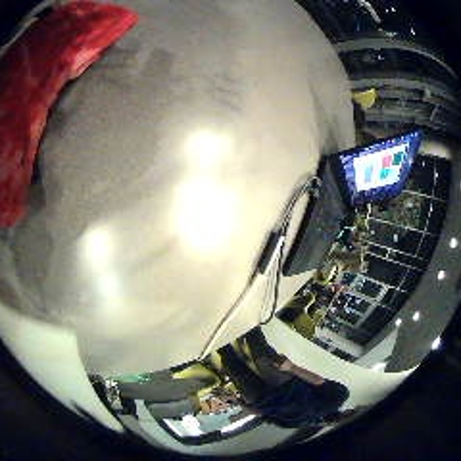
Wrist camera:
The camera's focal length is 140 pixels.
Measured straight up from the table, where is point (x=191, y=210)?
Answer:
Its height is 0.000 meters.
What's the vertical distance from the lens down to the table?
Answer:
The camera is at 0.111 meters.
